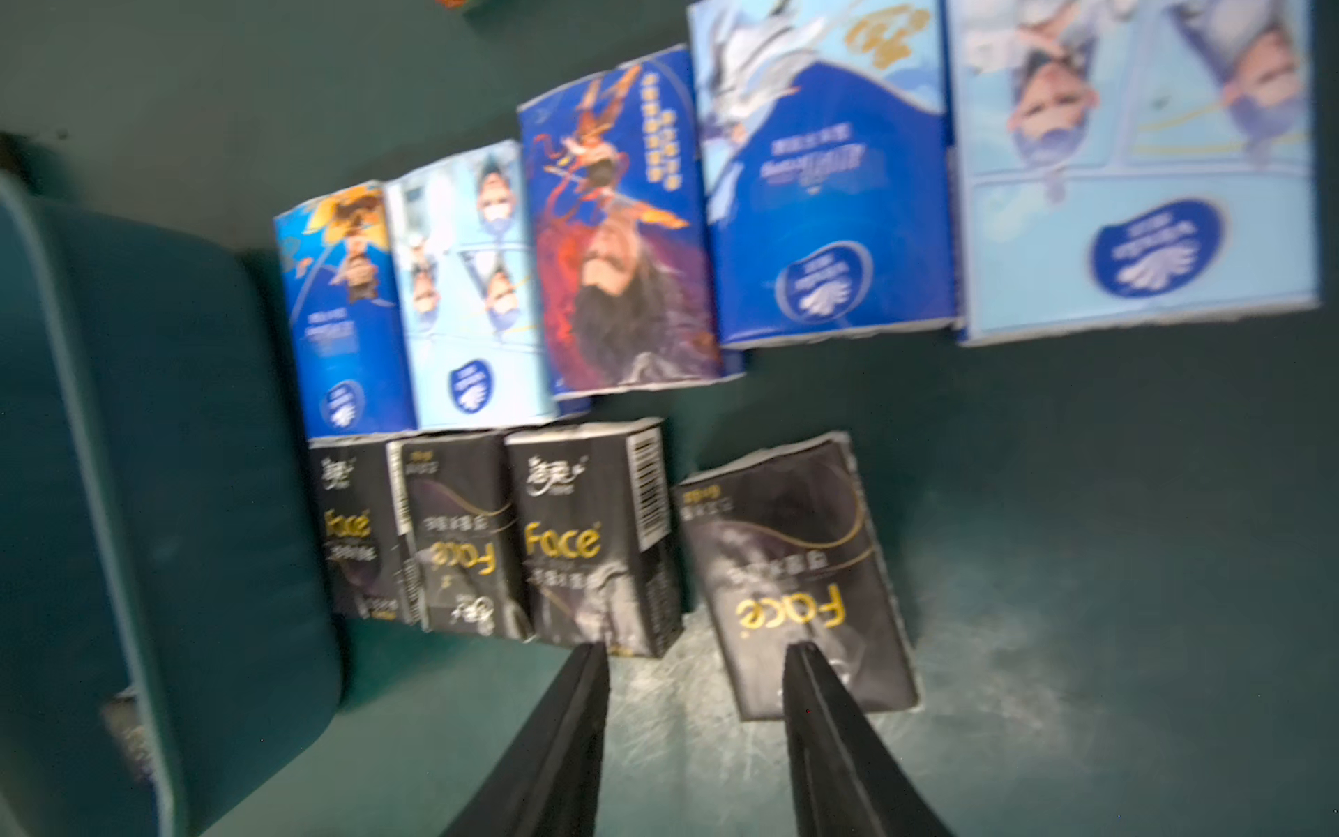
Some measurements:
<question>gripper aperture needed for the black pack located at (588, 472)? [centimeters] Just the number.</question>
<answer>4.7</answer>
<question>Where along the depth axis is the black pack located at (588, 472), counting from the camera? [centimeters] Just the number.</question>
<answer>13.5</answer>
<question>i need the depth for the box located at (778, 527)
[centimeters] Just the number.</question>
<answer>11.6</answer>
